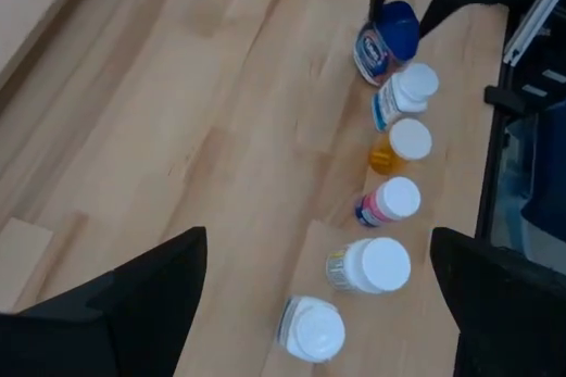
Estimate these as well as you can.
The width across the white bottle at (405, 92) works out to 0.046 m.
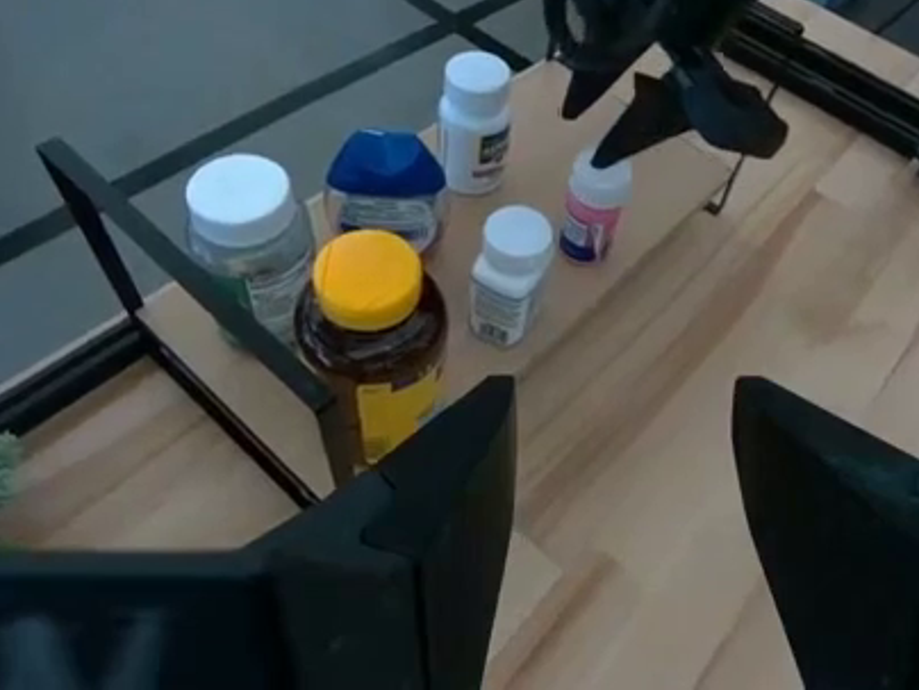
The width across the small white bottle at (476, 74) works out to 0.047 m.
